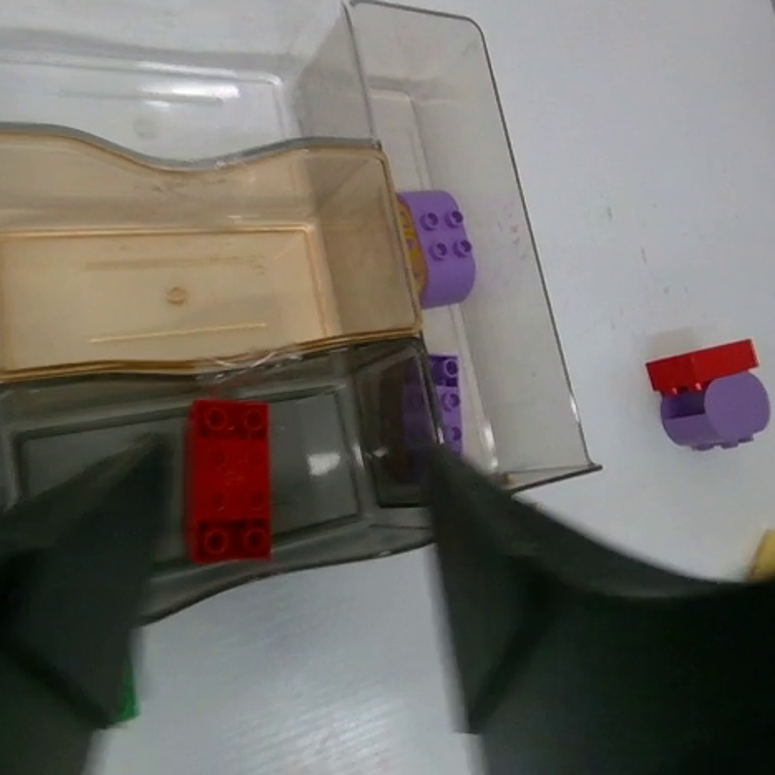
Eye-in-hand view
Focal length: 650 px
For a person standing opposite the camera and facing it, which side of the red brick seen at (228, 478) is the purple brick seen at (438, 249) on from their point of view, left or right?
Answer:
Left
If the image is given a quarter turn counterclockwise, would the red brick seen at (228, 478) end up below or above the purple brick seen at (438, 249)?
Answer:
Below
